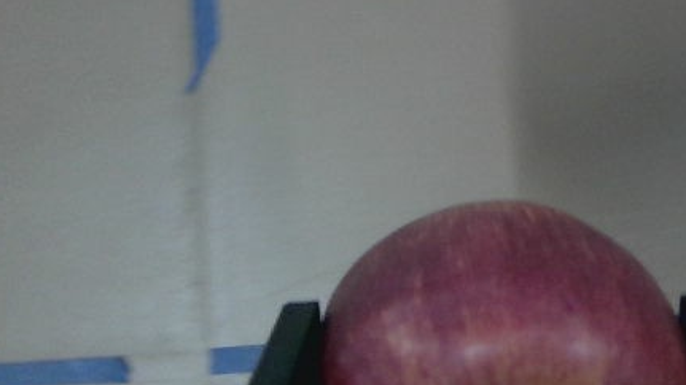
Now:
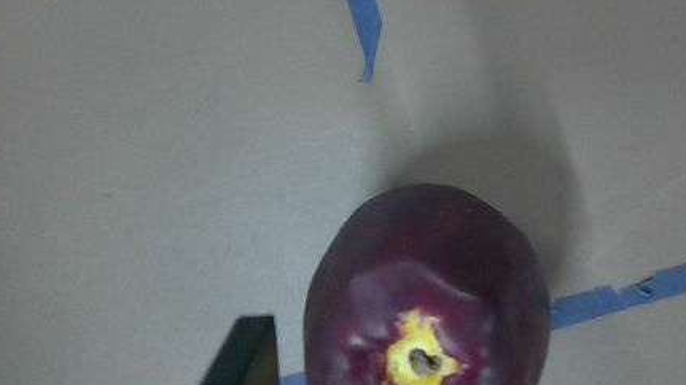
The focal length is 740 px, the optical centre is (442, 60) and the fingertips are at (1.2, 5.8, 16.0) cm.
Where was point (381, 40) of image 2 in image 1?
[213, 55]
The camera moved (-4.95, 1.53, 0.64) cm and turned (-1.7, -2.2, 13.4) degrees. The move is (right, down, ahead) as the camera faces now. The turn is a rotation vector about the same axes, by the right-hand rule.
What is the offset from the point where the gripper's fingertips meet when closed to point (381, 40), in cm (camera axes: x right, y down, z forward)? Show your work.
Same point in image 1: (213, 55)
Lens distortion: small
Corrected for the turn = (213, 55) rotated by (1.7, 2.2, -13.4) degrees = (246, 83)
Disparity in x = 246 - 381 = -135 px
Pixels from centre = 246 - 442 = -196 px
Depth = (focal length * move right - pixels from centre * move ahead) / disparity = (740 * (-4.95) - (-196) * 0.64) / (-135) = (-3663 - (-125.44)) / (-135) = -3537.56 / (-135) = 26.2 cm
Right of the camera = (x - centre x) * depth / focal length = (381 - 442) * 26.2 / 740 = -2.2 cm
Down from the camera = (y - centre y) * depth / focal length = (40 - 60) * 26.2 / 740 = -0.7 cm
Offset = (right, down, depth) - fingertips = (-2.2, -0.7, 26.2) - (1.2, 5.8, 16.0) = (-3.4, -6.5, 10.2) cm
Would closing now pinch that exact spot? no
